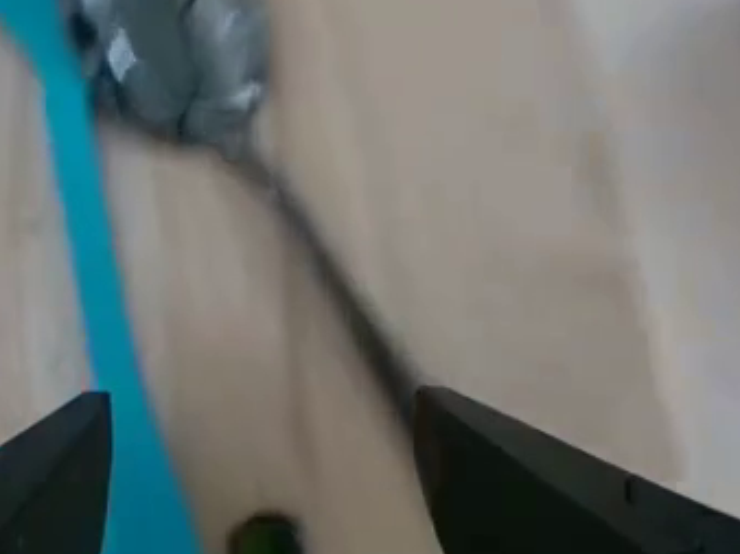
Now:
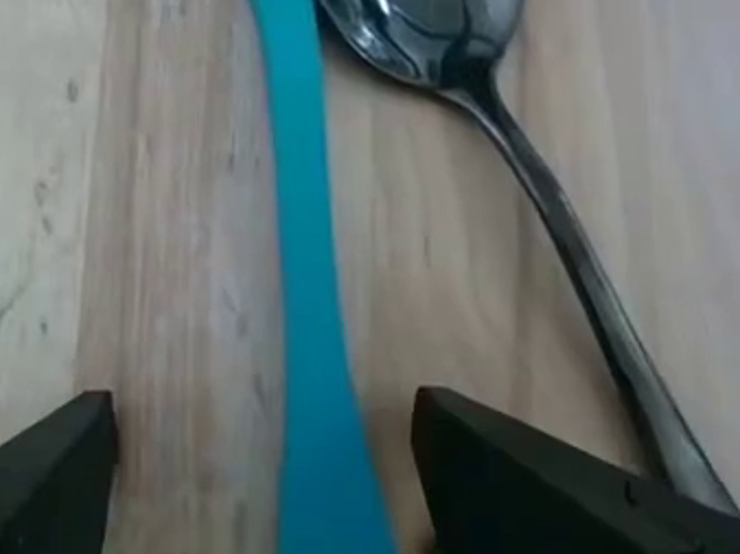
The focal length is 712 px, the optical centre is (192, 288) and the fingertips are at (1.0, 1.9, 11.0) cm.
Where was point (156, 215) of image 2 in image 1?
out of view
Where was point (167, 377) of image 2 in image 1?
out of view
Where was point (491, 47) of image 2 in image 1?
[242, 105]
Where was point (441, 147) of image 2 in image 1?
[212, 193]
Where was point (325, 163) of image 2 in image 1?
[111, 217]
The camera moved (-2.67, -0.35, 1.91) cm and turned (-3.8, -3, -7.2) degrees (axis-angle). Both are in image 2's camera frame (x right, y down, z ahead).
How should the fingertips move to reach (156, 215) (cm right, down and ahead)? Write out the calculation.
Same point in image 1: out of view, so can't triangulate
Depth ≈ 11.4 cm
Right of the camera = (x - centre x) · depth / focal length = (156 - 192) · 11.4 / 712 = -0.6 cm
Down from the camera = (y - centre y) · depth / focal length = (215 - 288) · 11.4 / 712 = -1.2 cm
From the fingertips = (right, down, depth) - fingertips = (-0.6, -1.2, 11.4) - (1.0, 1.9, 11.0) = (-1.6, -3.1, 0.4) cm
Would the fingertips close on that exact spot? no
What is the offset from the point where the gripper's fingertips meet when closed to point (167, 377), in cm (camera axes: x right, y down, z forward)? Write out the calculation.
Same point in image 1: out of view, so can't triangulate
Depth ≈ 11.0 cm
Right of the camera = (x - centre x) · depth / focal length = (167 - 192) · 11.0 / 712 = -0.4 cm
Down from the camera = (y - centre y) · depth / focal length = (377 - 288) · 11.0 / 712 = 1.4 cm
From the fingertips = (right, down, depth) - fingertips = (-0.4, 1.4, 11.0) - (1.0, 1.9, 11.0) = (-1.4, -0.5, 0.0) cm
Would the fingertips close on that exact spot? yes
